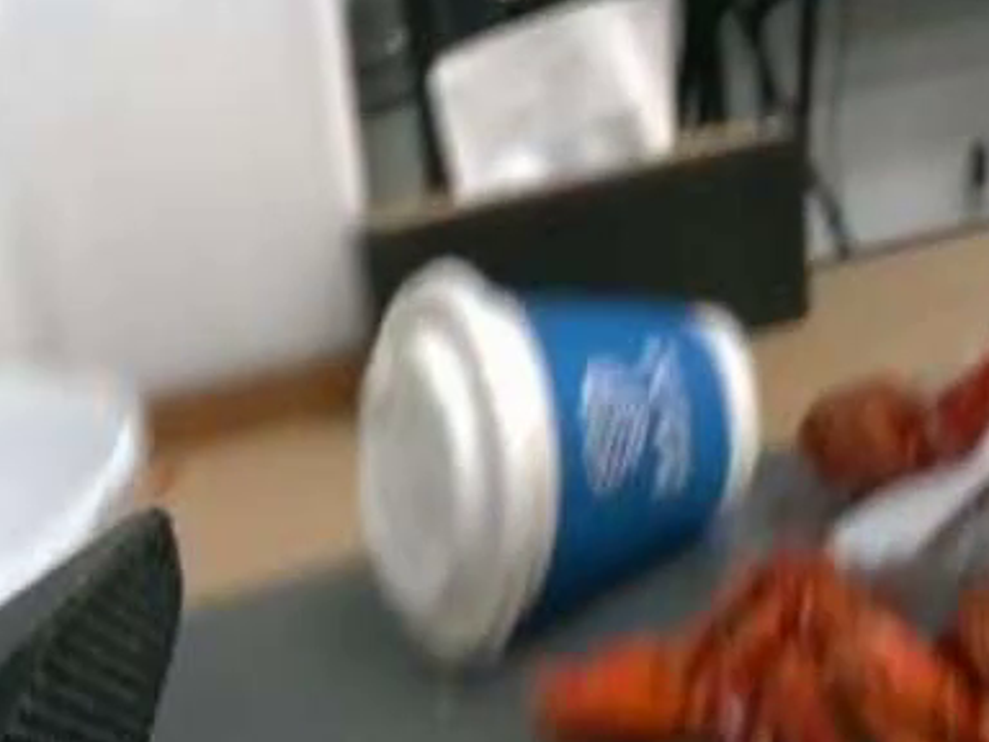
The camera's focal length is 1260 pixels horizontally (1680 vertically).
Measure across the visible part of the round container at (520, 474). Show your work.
Physical size ~ 12.1 cm
Opposite edges: (363, 446), (725, 511)
Size in the image = sqrt((725 - 363)**2 + (511 - 446)**2) = 368 px
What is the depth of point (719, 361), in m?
0.424
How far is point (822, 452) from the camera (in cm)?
43.1
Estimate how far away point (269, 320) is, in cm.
65.6
